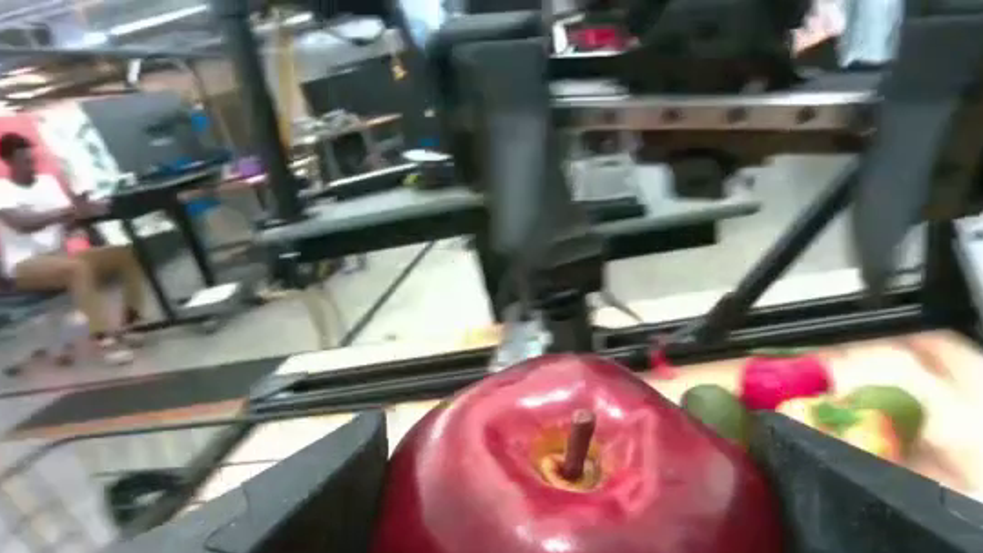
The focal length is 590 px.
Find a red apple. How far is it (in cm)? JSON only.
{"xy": [579, 539], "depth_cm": 7.7}
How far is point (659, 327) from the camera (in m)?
0.64
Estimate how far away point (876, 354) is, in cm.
54.0
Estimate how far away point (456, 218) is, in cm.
91.1
